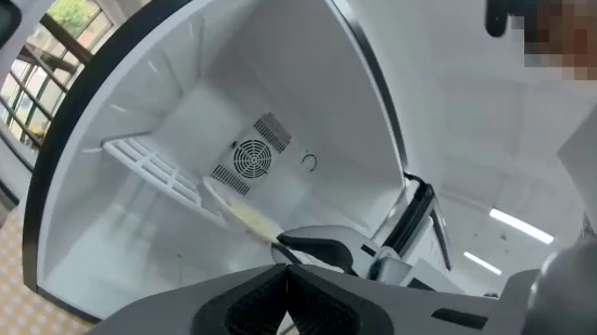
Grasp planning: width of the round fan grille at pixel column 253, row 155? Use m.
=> 0.077 m.
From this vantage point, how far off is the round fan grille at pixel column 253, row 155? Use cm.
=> 32.6 cm.
